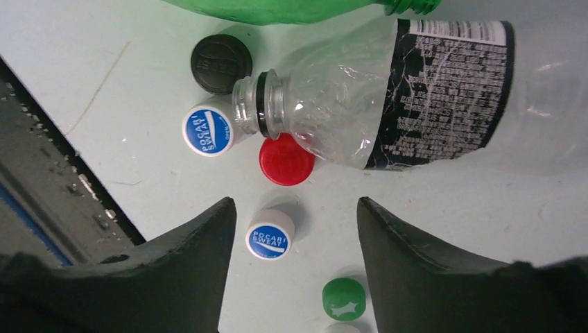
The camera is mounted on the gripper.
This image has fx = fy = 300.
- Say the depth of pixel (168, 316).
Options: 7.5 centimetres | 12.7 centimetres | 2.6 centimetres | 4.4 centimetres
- 7.5 centimetres
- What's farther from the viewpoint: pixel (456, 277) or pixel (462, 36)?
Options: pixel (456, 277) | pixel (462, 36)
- pixel (462, 36)
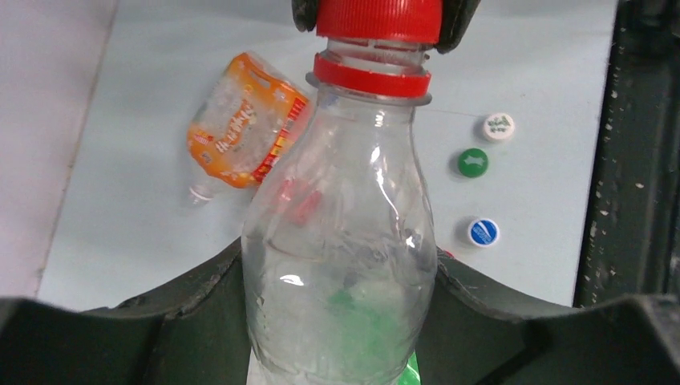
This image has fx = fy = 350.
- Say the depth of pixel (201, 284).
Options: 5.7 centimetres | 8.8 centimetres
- 8.8 centimetres
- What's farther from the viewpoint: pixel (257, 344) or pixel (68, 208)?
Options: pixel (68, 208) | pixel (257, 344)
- pixel (68, 208)
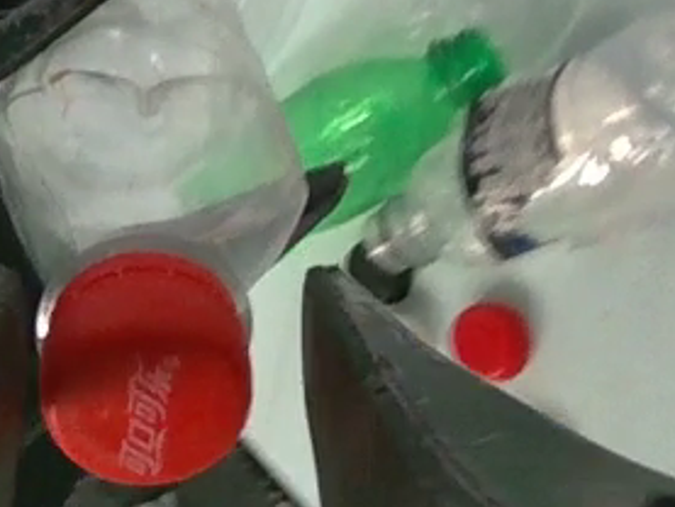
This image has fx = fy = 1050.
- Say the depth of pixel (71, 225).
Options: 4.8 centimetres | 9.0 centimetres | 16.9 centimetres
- 16.9 centimetres
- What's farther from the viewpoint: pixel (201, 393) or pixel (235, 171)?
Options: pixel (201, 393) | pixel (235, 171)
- pixel (235, 171)
